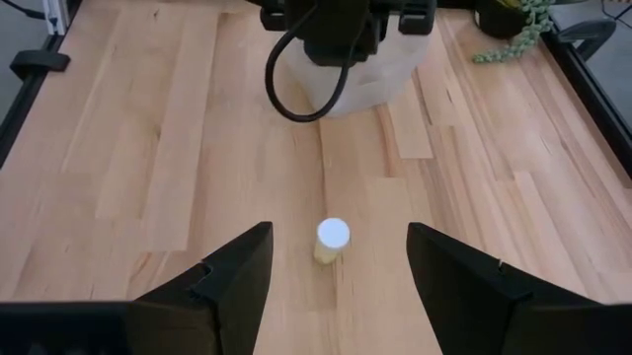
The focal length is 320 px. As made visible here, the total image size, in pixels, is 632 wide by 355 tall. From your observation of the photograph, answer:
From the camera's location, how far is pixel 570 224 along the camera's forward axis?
13.99 inches

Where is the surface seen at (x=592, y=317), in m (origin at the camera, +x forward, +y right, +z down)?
(0.044, 0.039, 0.019)

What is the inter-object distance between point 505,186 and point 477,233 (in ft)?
0.25

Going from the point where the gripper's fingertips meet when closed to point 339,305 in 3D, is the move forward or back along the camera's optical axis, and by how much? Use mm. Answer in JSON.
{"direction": "forward", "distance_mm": 181}

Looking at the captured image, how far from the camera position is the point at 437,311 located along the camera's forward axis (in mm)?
86

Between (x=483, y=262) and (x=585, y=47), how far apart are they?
617 mm

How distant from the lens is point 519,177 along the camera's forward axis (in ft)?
1.25

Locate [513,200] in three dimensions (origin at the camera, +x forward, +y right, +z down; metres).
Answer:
(0.363, 0.229, 0.024)

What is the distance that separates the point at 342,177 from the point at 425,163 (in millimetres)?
104

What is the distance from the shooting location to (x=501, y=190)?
36.8 centimetres

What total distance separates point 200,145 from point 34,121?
7.45 inches

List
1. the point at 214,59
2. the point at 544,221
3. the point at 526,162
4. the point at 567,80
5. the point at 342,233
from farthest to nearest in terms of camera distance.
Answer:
the point at 567,80 → the point at 214,59 → the point at 526,162 → the point at 544,221 → the point at 342,233

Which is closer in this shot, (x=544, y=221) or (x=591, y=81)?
(x=544, y=221)

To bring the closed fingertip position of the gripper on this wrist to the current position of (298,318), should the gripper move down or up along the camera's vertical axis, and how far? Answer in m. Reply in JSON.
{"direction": "down", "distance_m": 0.104}

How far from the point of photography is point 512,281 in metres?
0.07

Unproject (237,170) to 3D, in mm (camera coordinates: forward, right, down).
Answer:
(349, -83, -10)

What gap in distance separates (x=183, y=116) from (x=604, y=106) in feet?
1.82

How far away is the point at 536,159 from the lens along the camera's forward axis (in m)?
0.40

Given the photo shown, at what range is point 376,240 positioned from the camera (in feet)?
1.06

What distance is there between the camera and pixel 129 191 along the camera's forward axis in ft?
1.07

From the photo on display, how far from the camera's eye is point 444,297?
0.08 m

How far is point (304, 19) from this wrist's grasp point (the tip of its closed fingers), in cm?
17.4

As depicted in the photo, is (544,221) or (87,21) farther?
(87,21)

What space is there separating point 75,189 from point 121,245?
0.08 m

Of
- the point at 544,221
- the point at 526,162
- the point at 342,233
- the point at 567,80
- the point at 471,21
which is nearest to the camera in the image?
the point at 342,233

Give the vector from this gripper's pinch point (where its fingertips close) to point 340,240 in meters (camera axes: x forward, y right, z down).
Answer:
(0.147, 0.011, 0.030)

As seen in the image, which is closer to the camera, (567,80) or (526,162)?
(526,162)
